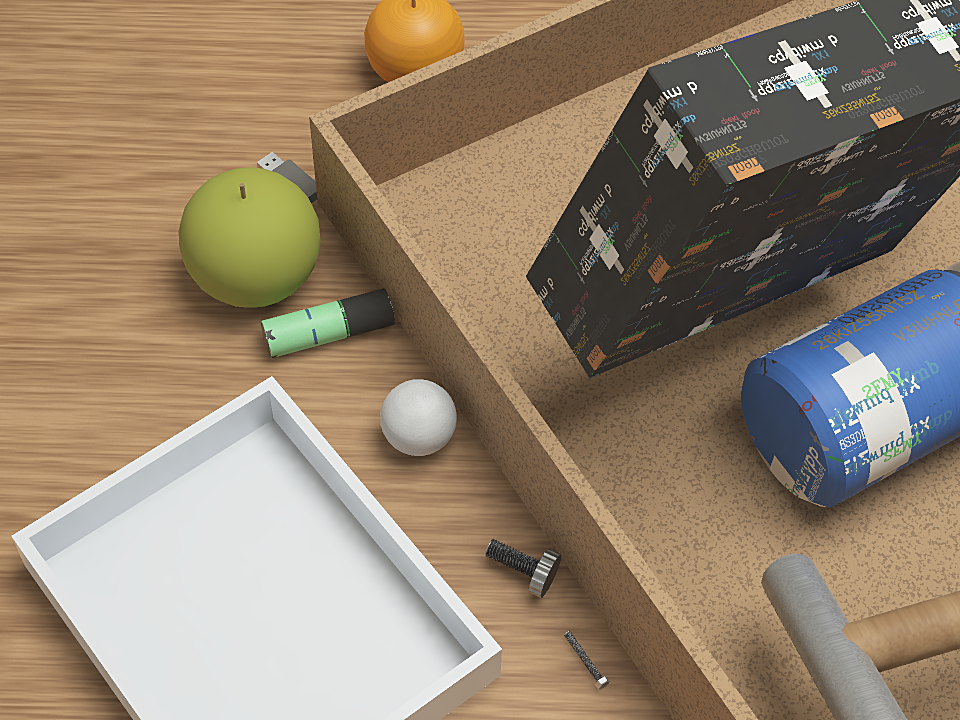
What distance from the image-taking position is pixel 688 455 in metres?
0.913

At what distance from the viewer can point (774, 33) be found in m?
0.745

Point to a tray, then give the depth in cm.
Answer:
(255, 582), 86.8 cm

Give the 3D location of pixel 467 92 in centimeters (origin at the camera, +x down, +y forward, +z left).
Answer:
(-15.2, 98.8, 0.7)

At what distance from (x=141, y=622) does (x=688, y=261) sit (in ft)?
1.068

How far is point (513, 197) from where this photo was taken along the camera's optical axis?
100.6cm

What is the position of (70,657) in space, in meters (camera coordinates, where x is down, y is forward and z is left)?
(0.145, 0.848, 0.200)

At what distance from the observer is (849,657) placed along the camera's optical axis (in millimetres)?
757

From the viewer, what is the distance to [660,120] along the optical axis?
2.355ft

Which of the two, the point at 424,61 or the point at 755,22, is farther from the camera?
the point at 755,22

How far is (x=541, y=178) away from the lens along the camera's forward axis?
39.92 inches

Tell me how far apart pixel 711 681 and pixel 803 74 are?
26.7cm

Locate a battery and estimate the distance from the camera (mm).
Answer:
(327, 322), 936 mm

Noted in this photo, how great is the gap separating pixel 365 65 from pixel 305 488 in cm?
29.9

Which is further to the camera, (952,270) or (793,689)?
(952,270)

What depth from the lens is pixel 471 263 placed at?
0.979 m

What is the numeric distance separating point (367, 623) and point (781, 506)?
0.222m

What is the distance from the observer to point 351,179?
923mm

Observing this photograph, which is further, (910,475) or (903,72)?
(910,475)
